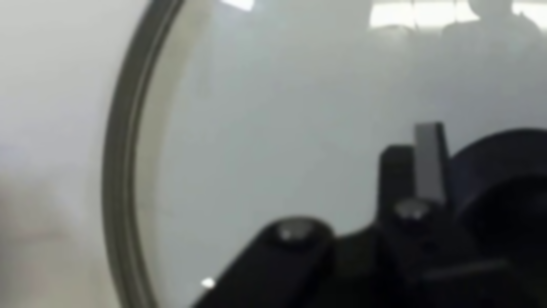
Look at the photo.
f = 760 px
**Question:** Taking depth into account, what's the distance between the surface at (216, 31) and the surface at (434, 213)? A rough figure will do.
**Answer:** approx. 131mm

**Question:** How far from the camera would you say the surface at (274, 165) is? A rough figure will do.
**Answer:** approx. 242mm

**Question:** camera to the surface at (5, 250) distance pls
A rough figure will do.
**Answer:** approx. 269mm

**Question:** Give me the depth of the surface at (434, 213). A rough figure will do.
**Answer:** approx. 124mm

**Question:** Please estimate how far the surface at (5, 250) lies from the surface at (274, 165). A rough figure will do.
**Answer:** approx. 94mm

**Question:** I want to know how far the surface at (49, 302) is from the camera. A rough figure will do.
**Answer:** approx. 269mm

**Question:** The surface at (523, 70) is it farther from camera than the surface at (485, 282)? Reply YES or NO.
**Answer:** YES

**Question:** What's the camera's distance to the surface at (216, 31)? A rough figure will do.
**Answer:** approx. 238mm

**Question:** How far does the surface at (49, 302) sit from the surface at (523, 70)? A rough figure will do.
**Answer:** approx. 171mm

